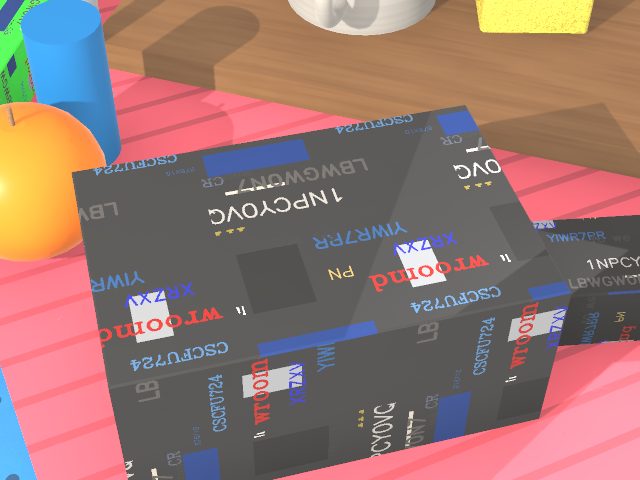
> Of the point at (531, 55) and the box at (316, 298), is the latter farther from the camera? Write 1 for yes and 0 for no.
0
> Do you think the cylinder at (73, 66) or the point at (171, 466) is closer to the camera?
the point at (171, 466)
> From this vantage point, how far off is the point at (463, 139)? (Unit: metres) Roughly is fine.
0.48 metres
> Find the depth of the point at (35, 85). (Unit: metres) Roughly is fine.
0.56 metres
